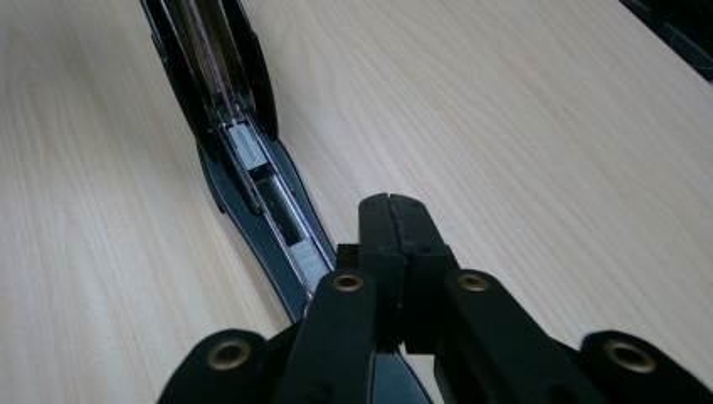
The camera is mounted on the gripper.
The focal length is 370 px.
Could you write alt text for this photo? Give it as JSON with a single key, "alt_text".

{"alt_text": "A black robotic gripper with closed jaws above an open stapler on a light wood-grain table."}

Compare the depth of the spot at (219, 132) and the spot at (690, 318). Which is farther?

spot at (690, 318)

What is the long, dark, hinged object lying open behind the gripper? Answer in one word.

Stapler

How far is the open staple channel located at (253, 169) away from the spot at (219, 132), in cm? Digits only.

2.8

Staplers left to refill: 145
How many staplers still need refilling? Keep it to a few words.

145 staplers

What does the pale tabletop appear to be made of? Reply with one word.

Wood

